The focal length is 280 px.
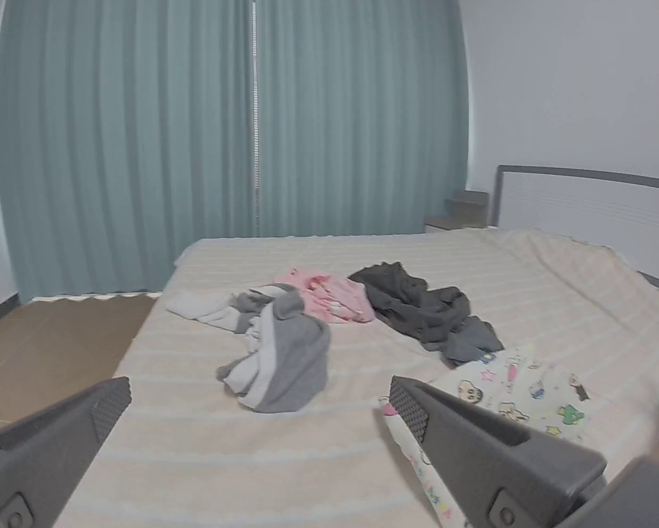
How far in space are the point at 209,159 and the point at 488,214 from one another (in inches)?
76.73

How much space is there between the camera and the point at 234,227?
1590 mm

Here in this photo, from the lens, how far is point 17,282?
113.0 cm

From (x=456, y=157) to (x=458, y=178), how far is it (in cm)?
16.8

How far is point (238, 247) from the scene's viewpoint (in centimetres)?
120.6

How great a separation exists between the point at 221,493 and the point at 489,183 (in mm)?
2301

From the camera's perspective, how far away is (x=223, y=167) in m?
1.46

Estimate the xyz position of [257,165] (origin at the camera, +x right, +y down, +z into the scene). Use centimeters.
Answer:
(-40.8, -58.4, 152.9)

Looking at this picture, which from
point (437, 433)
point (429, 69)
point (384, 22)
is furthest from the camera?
point (429, 69)

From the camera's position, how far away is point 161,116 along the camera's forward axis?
4.105 feet

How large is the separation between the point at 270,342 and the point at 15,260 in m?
2.08

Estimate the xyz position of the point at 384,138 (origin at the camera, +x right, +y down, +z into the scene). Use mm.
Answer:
(399, -836, 1802)

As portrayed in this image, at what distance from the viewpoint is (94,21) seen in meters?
0.87

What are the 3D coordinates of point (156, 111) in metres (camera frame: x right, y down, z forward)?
(-0.947, -0.879, 1.231)

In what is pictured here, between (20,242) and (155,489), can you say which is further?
(20,242)

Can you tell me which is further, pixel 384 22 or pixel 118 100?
pixel 384 22

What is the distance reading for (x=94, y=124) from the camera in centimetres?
110.3

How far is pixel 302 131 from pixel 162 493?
1732 mm

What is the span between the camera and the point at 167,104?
1.24m

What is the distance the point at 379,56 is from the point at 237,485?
2156 millimetres

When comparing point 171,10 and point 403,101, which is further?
point 403,101

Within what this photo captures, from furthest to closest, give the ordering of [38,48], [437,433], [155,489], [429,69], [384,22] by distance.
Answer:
[429,69]
[384,22]
[38,48]
[155,489]
[437,433]

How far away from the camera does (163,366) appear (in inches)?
16.53
